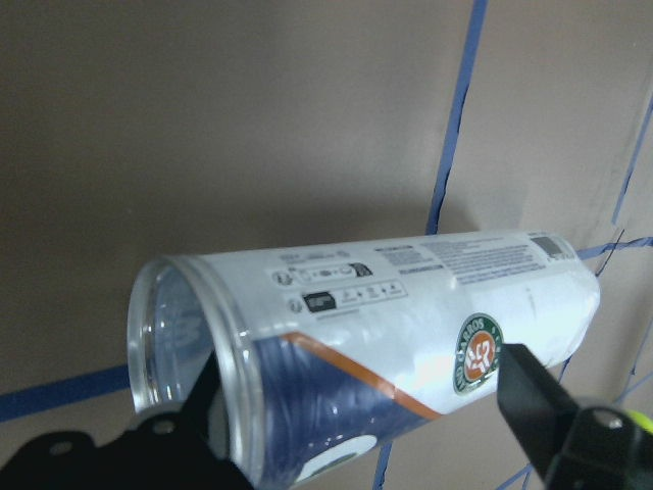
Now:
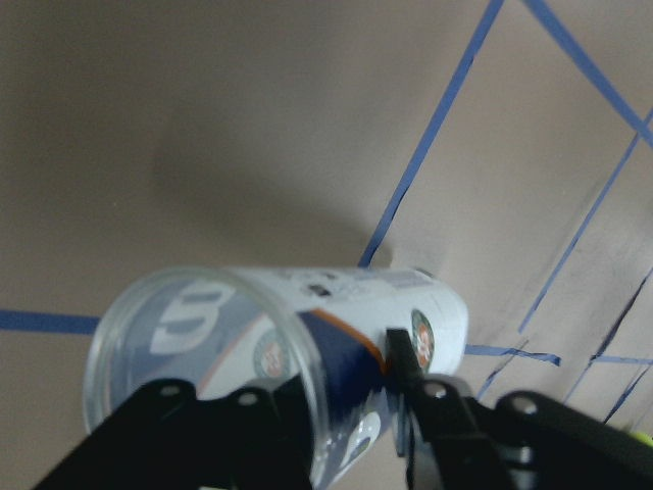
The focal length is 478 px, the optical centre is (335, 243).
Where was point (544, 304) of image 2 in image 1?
[633, 183]
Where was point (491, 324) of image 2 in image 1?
[584, 222]
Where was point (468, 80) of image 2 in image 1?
out of view
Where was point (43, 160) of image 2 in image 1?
[16, 176]
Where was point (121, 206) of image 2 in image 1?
[139, 208]
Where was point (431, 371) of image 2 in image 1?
on the gripper
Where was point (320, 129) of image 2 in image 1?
[350, 35]
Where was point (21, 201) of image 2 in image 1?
[10, 239]
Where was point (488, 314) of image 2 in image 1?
[579, 213]
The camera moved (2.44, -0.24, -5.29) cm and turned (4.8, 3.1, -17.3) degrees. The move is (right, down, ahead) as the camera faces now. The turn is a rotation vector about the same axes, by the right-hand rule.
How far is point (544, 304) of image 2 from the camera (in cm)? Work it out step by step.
Match in image 1: (633, 183)
Lens distortion: small
Corrected for the turn = (633, 183) rotated by (-4.8, -3.1, 17.3) degrees = (597, 308)
Disparity in x = 597 − 544 = 53 px
Pixels from centre = 597 − 335 = 262 px
Depth = (focal length × move right − pixels from centre × move ahead) ÷ disparity = (478 × 2.44 − 262 × (-5.29)) ÷ 53 = (1166.32 − (-1385.98)) ÷ 53 = 2552.3 ÷ 53 = 48.2 cm
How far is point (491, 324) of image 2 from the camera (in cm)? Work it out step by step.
Match in image 1: (584, 222)
Lens distortion: small
Corrected for the turn = (584, 222) rotated by (-4.8, -3.1, 17.3) degrees = (543, 331)
Disparity in x = 543 − 491 = 52 px
Pixels from centre = 543 − 335 = 208 px
Depth = (focal length × move right − pixels from centre × move ahead) ÷ disparity = (478 × 2.44 − 208 × (-5.29)) ÷ 52 = (1166.32 − (-1100.32)) ÷ 52 = 2266.64 ÷ 52 = 43.6 cm
